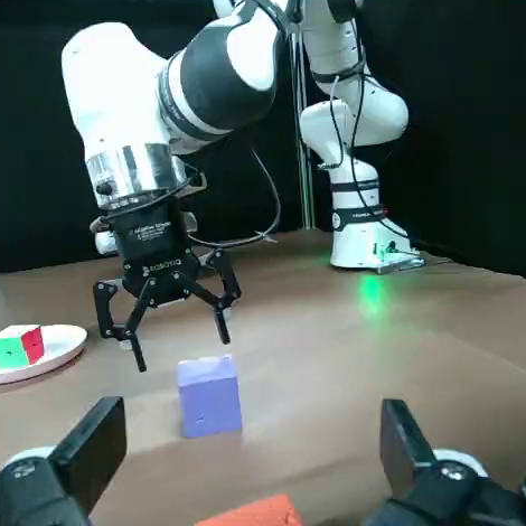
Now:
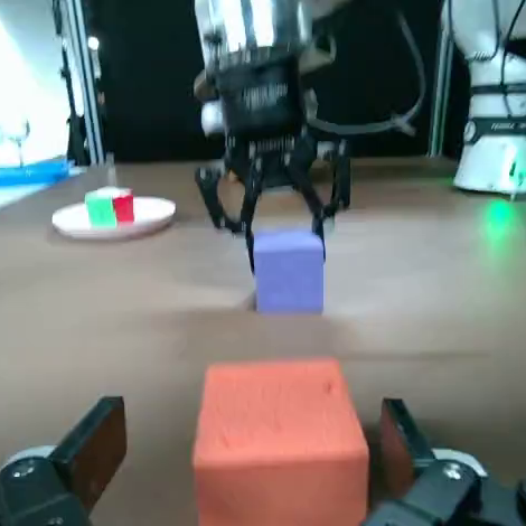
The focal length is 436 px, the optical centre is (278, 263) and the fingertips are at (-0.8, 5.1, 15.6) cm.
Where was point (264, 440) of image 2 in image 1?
out of view
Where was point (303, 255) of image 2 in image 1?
[220, 385]
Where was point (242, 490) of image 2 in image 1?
out of view
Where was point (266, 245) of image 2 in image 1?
[189, 380]
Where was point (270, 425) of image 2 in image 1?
out of view
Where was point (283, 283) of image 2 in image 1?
[207, 411]
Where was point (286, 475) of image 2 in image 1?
out of view
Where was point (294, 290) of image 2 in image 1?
[216, 414]
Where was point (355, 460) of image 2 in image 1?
out of view
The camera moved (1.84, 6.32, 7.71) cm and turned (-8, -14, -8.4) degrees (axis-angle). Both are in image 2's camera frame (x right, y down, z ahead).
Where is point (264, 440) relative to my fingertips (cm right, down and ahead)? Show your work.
In image 1: out of view, so can't triangulate
Estimated depth ≈ 15.6 cm
Right of the camera = (x − centre x) × depth / focal length = (264 − 278) × 15.6 / 436 = -0.5 cm
Down from the camera = (y − centre y) × depth / focal length = (440 − 263) × 15.6 / 436 = 6.3 cm
From the fingertips = (right, down, depth) − fingertips = (-0.5, 6.3, 15.6) − (-0.8, 5.1, 15.6) = (0.3, 1.2, 0.0) cm
Would the fingertips close on that exact spot? maybe
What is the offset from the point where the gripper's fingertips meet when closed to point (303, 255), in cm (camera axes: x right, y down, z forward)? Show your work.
In image 1: (220, 385)
Lens distortion: small
Corrected for the turn = (220, 385) rotated by (8, 14, 8.4) degrees = (315, 319)
Shift in y = 319 − 255 = 64 px
Pixels from centre = 319 − 263 = 56 px
Depth = (focal length × move down − pixels from centre × move ahead) / shift = (436 × 6.32 − 56 × 7.71) / 64 = (2755.52 − 431.76) / 64 = 2323.76 / 64 = 36.3 cm
Right of the camera = (x − centre x) × depth / focal length = (303 − 278) × 36.3 / 436 = 2.1 cm
Down from the camera = (y − centre y) × depth / focal length = (255 − 263) × 36.3 / 436 = -0.7 cm
From the fingertips = (right, down, depth) − fingertips = (2.1, -0.7, 36.3) − (-0.8, 5.1, 15.6) = (2.9, -5.8, 20.7) cm
Would the fingertips close on that exact spot? no
